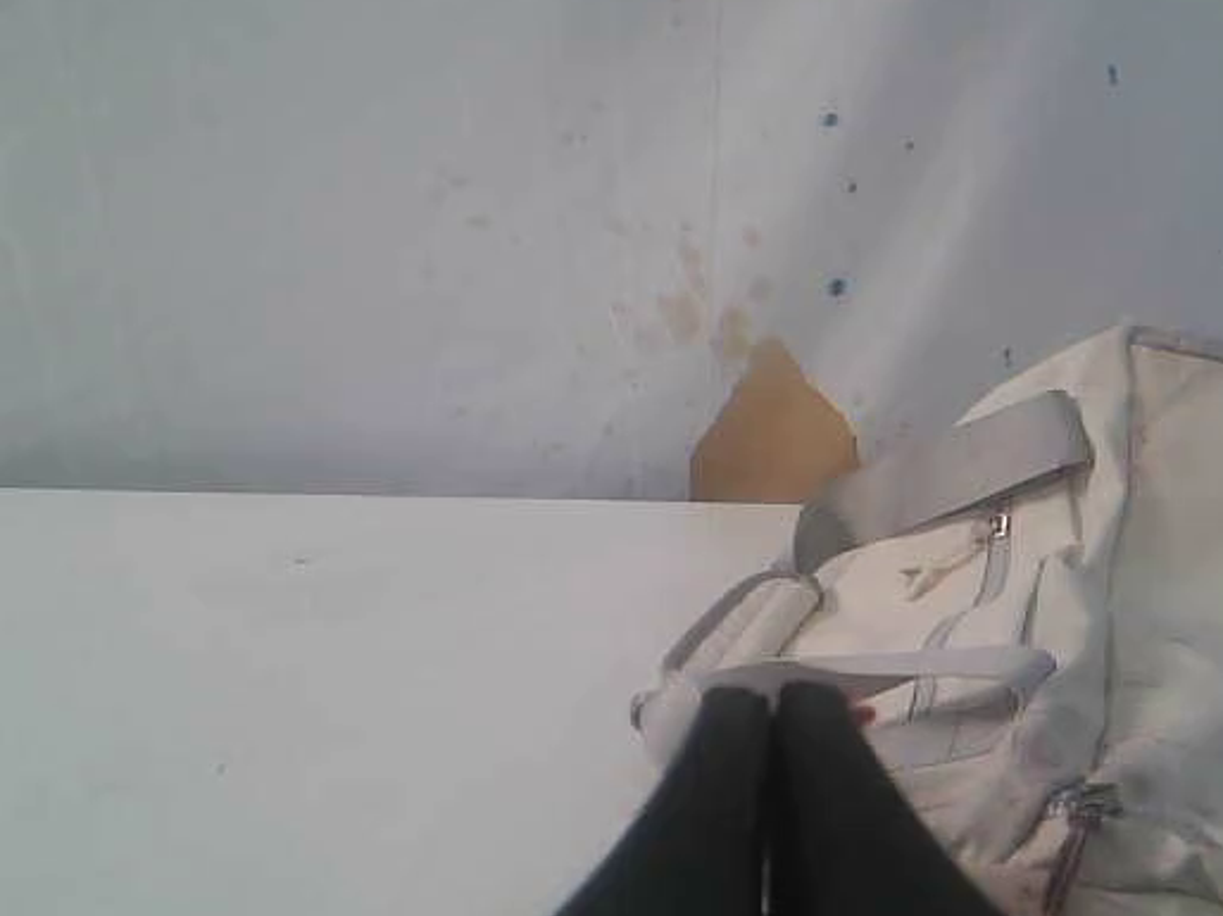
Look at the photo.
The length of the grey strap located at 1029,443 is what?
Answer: 15.8 cm
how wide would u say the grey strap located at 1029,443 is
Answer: 4.0 cm
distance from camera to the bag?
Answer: 33.0 cm
